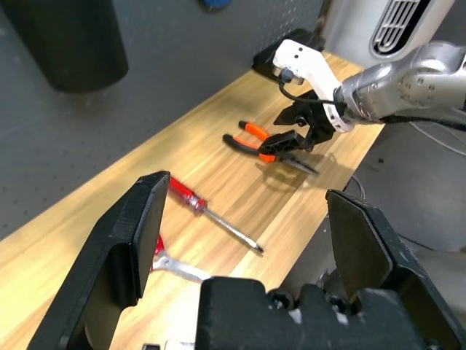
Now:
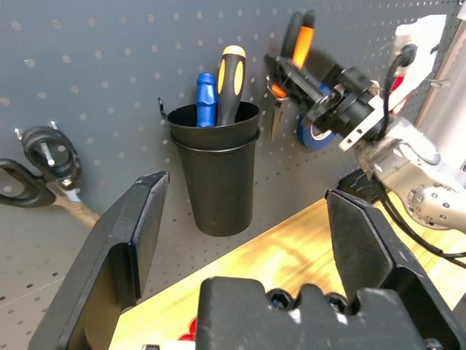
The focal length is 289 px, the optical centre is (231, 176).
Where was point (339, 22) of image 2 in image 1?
out of view
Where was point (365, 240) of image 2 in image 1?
on the gripper
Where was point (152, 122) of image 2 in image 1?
out of view
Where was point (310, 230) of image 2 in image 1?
[227, 111]
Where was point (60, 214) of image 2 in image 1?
out of view
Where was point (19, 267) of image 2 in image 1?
out of view
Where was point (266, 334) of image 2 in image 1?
on the gripper
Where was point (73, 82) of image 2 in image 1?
out of view
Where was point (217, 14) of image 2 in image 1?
out of view
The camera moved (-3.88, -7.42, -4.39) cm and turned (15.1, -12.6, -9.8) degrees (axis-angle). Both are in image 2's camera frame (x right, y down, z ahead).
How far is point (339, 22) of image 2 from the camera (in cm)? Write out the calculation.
In image 1: out of view, so can't triangulate
Estimated depth ~ 38.9 cm
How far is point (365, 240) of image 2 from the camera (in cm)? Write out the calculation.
In image 1: it moves with the camera, so can't triangulate
Estimated depth ~ 9.4 cm
